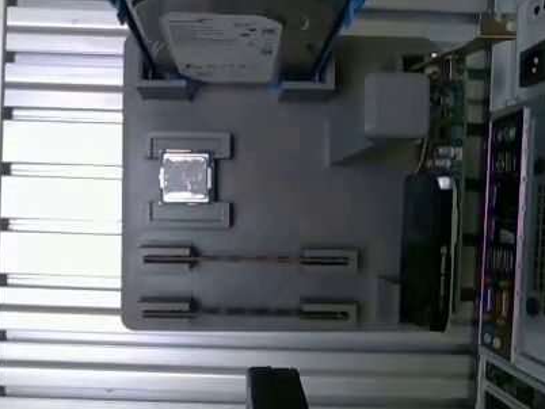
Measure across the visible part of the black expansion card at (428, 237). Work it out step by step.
Real size ≈ 9.3 cm
Opposite edges: (423, 329), (432, 170)
Size in the image = √((432 - 423)² + (329 - 170)²) = 159 px
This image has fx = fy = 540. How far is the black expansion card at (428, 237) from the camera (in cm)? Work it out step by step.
Distance = focal length × real size / size in the image = 540 × 9.3 / 159 = 31.6 cm
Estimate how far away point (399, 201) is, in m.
0.370
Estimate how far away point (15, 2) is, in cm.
37.6
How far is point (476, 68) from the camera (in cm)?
37.9
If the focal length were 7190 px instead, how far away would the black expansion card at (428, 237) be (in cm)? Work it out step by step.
Distance = focal length × real size / size in the image = 7190 × 9.3 / 159 = 420.5 cm
